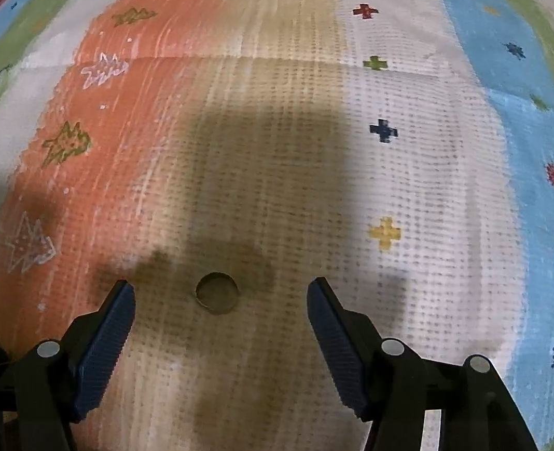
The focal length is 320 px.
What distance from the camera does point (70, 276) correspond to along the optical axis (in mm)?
140

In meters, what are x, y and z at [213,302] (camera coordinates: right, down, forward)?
(-0.027, 0.034, 0.138)

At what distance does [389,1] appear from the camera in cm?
21.0

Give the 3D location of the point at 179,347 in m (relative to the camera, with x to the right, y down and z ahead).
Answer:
(-0.042, 0.055, 0.130)

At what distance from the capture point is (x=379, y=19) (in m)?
0.20

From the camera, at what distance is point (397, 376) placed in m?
0.07

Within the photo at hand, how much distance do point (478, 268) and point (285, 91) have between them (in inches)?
5.69

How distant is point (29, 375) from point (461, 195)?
193 millimetres

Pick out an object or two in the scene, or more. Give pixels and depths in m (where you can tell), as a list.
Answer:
- striped cloth [486,127]: 0.164 m
- plain dark band ring [217,292]

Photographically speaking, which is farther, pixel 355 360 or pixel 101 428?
pixel 101 428

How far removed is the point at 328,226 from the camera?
0.491ft

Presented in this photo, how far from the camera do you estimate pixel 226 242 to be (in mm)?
147

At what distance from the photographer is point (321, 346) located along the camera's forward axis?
0.10 meters

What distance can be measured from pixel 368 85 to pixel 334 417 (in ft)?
0.58

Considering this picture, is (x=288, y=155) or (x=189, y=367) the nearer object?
(x=189, y=367)

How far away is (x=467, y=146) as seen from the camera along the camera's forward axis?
0.526ft

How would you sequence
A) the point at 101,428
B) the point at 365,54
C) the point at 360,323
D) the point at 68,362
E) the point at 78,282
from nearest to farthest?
the point at 68,362 → the point at 360,323 → the point at 101,428 → the point at 78,282 → the point at 365,54

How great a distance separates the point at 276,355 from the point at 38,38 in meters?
0.35
